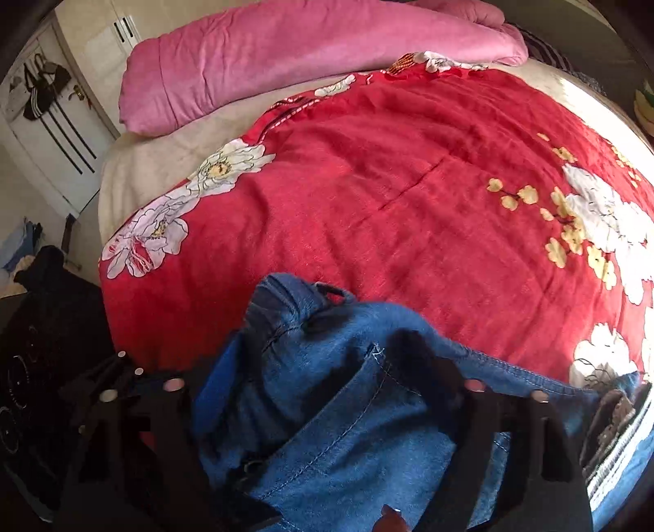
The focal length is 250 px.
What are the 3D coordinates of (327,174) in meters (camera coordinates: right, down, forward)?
(0.002, -0.084, 0.211)

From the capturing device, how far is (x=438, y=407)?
73 millimetres

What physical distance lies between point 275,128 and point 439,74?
308mm

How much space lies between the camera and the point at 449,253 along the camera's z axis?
15.0cm

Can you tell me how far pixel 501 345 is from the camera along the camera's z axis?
113 mm

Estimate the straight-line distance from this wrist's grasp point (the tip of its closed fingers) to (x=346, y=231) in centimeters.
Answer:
7.9

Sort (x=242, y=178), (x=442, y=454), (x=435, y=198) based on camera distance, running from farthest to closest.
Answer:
1. (x=242, y=178)
2. (x=435, y=198)
3. (x=442, y=454)

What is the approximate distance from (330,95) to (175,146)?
274 mm

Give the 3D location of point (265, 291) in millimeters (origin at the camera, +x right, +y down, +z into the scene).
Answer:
(-25, 9, 106)

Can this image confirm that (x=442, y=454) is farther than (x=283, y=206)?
No

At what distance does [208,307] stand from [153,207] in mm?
144

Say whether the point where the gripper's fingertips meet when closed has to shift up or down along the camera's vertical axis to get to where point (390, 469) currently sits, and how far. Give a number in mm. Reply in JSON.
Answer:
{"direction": "down", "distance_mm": 42}

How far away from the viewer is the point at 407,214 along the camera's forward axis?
0.568ft

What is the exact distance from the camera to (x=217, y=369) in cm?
8.2

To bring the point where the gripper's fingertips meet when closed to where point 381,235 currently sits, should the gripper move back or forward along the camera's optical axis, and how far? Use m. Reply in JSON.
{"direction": "forward", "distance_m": 0.038}

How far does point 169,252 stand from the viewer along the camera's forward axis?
0.618 ft

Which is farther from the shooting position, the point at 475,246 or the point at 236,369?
the point at 475,246

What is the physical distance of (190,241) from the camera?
0.190 m

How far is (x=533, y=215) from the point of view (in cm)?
14.6

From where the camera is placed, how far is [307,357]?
81mm

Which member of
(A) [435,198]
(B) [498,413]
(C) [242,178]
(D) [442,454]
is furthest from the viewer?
(C) [242,178]

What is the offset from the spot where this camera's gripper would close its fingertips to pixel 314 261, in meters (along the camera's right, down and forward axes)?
(-0.007, -0.042, 0.033)

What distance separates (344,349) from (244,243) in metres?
0.125

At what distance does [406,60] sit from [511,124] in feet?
0.814

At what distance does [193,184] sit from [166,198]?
0.110ft

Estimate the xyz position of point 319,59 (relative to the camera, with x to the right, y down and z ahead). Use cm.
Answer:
(-1.0, -39.2, 34.8)

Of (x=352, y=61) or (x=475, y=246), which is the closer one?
(x=475, y=246)
